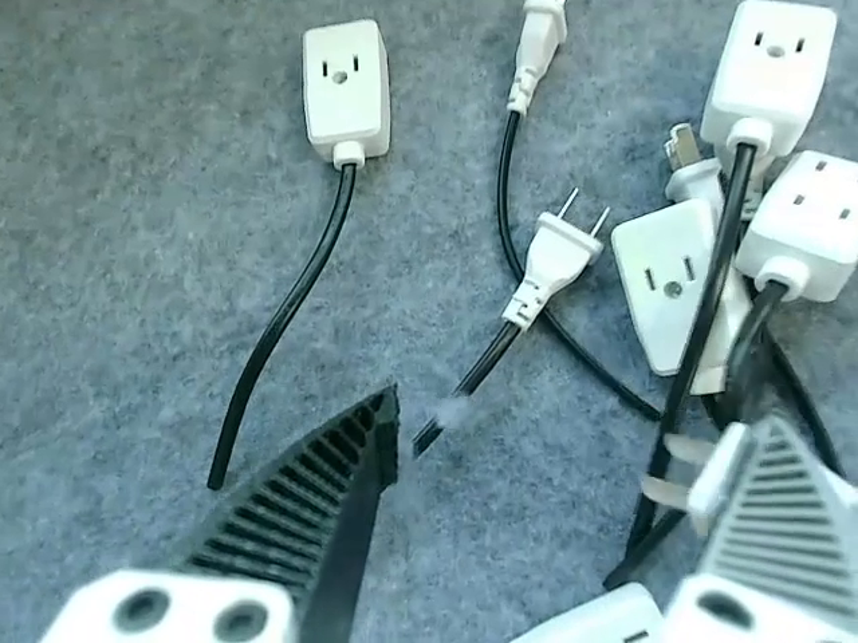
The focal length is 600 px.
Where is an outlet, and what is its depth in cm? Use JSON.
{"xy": [770, 77], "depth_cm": 17.7}
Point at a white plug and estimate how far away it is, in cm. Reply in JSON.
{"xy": [346, 83], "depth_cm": 22.7}
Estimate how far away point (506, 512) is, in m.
0.20
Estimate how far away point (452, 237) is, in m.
0.23
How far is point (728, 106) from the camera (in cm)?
18.1
